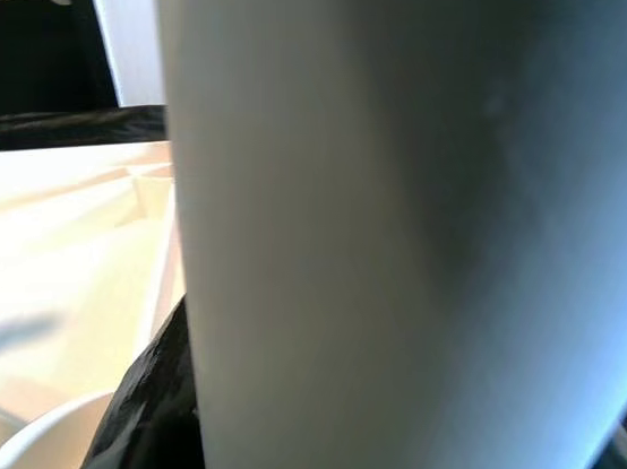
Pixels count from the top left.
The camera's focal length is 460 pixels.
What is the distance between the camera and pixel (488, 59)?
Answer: around 1.6in
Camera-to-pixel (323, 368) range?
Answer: around 2.2in
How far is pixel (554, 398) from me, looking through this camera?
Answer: around 2.3in
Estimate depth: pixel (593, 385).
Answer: around 2.3in
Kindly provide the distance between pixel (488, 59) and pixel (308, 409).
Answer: around 1.8in
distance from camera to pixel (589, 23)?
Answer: around 1.6in
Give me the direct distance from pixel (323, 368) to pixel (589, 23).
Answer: around 1.7in
